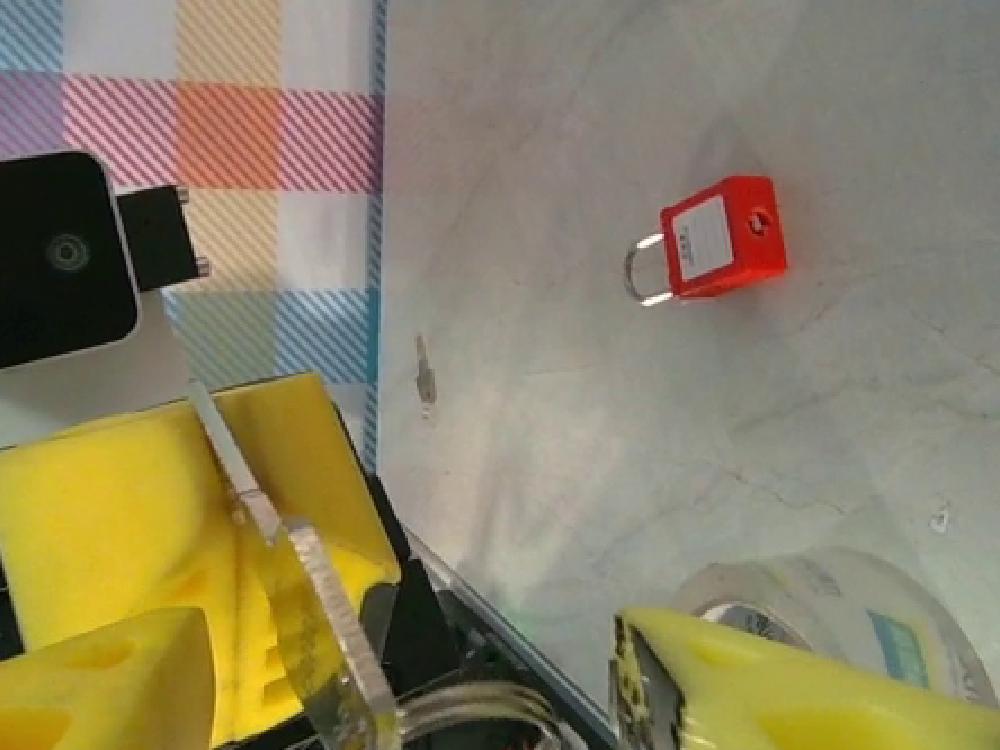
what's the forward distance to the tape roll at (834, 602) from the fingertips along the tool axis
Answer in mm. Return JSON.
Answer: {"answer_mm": 141}
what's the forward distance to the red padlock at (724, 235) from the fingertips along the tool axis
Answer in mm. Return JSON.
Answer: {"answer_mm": 250}
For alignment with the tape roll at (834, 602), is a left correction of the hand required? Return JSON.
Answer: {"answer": false}
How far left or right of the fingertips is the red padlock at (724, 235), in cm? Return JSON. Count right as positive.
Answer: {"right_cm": 12.3}
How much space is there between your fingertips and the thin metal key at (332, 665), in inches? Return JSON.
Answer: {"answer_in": 0.3}
